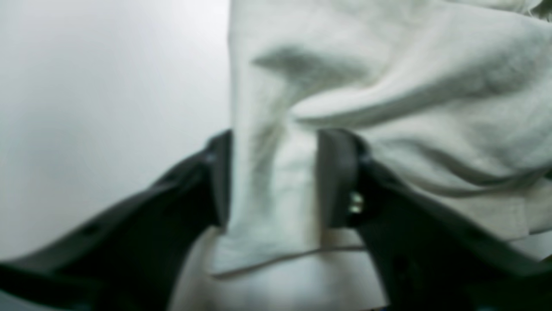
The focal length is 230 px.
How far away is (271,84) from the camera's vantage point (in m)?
0.12

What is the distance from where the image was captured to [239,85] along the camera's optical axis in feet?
0.37

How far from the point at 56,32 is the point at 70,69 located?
0.02 metres

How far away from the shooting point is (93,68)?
4.63 inches

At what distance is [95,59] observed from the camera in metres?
0.12

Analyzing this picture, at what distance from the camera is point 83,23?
0.12 meters

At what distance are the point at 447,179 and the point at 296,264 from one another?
10.3 centimetres

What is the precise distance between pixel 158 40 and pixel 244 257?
0.12 meters

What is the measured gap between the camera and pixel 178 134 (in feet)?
0.42

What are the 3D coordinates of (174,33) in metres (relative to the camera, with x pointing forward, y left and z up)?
(0.122, 0.055, 0.065)

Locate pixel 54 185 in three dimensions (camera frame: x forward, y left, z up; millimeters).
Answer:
(121, 118, -15)

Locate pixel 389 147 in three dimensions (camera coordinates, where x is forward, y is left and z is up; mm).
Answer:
(127, -59, 6)

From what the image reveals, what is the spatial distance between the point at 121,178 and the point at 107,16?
0.272 feet

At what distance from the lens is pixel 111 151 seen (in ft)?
0.41

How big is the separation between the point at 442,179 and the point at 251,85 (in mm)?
118

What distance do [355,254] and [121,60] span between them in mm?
175

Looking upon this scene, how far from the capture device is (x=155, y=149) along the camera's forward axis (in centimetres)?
12.7

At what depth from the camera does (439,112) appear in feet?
0.42
